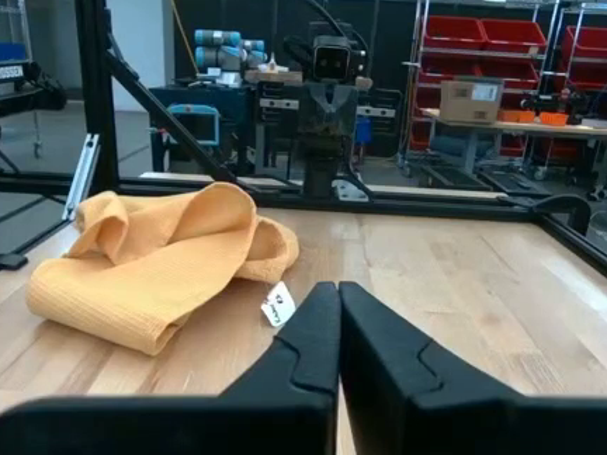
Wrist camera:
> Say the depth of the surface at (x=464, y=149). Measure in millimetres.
Estimated at 3253 millimetres.
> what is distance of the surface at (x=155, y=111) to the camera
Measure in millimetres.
It's about 712 millimetres away.
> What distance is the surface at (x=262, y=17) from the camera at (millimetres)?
It's roughly 3615 millimetres from the lens.
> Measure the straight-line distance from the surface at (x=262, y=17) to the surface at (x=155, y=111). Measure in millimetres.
Around 3270 millimetres, point to point.
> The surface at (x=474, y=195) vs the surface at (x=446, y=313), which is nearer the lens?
Going with the surface at (x=446, y=313).
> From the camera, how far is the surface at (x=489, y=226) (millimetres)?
Roughly 719 millimetres.
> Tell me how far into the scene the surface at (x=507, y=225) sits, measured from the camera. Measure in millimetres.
About 731 millimetres.
